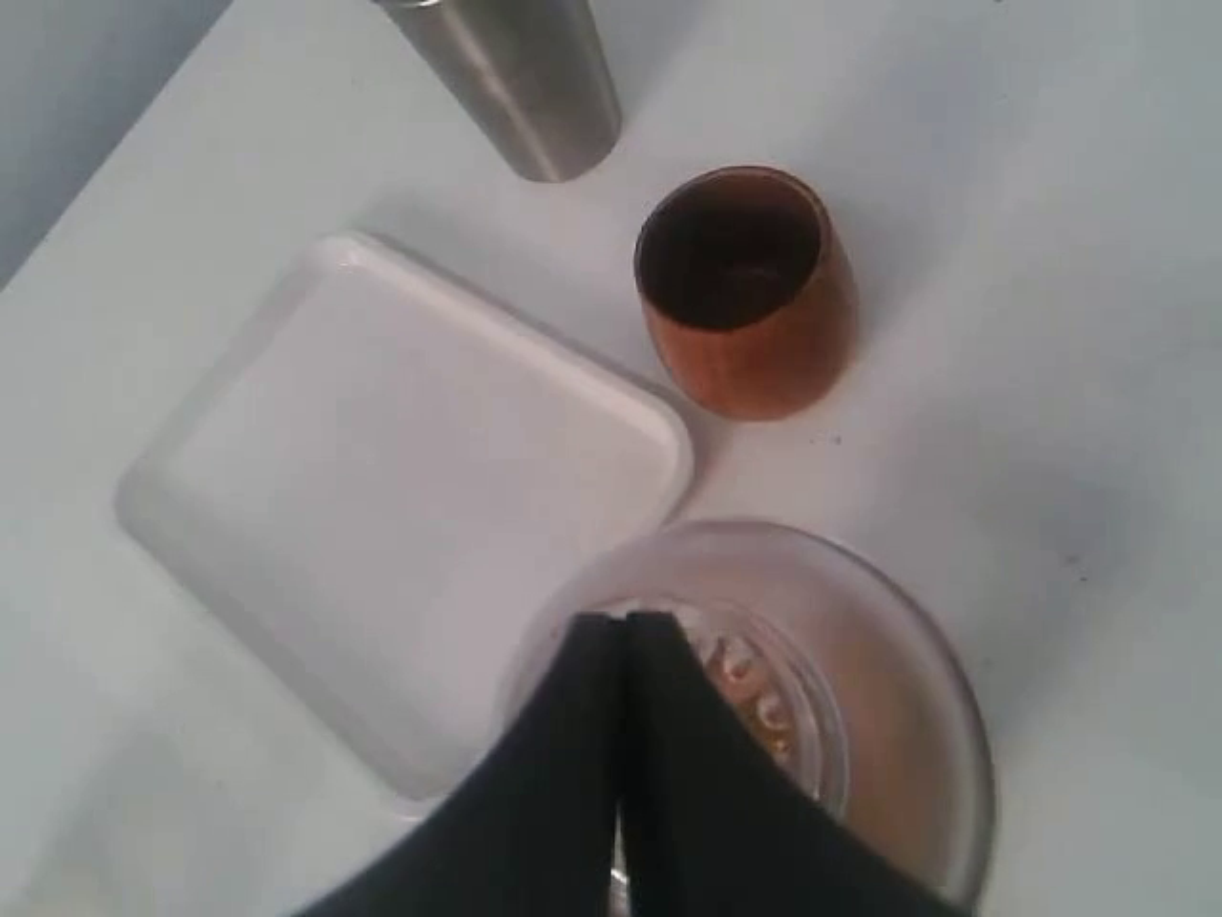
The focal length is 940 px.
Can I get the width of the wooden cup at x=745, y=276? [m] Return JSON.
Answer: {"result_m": 0.064}
